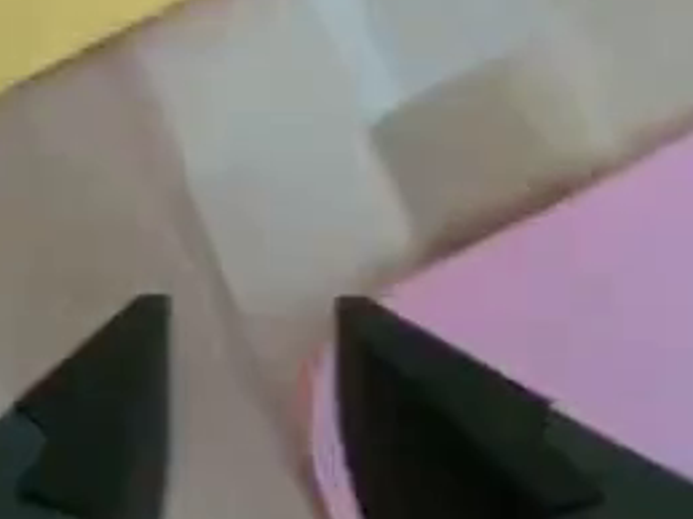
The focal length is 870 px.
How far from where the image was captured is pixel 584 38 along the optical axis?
7.58 inches

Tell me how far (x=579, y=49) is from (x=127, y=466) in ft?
0.506

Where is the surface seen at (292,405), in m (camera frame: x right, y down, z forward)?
(-0.011, 0.029, 0.175)

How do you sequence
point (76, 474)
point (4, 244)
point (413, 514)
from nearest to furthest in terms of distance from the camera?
point (76, 474)
point (413, 514)
point (4, 244)

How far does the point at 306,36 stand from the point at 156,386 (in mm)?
106

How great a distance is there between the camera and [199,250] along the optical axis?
0.547 ft

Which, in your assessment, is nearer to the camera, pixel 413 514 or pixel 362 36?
pixel 413 514

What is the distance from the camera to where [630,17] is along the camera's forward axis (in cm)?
19.6

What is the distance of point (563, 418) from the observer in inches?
3.02

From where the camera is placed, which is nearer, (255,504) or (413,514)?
(413,514)

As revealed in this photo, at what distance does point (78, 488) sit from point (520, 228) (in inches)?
5.60

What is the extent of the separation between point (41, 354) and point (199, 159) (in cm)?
4.8

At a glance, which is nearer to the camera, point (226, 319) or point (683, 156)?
point (226, 319)

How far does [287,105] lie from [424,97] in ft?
0.095

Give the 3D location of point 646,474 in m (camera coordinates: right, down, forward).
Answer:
(0.021, 0.016, 0.070)

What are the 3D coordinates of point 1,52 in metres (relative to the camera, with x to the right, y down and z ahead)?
(-0.063, -0.038, 0.148)

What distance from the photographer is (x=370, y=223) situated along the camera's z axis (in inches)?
7.03

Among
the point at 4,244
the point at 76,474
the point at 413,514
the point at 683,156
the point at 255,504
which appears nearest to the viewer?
the point at 76,474

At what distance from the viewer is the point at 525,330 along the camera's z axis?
7.51 inches

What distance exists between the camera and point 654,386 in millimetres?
202

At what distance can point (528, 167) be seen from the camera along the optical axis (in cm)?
19.0

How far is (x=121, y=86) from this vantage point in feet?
0.522

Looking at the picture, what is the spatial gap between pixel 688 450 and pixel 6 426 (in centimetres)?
17.3
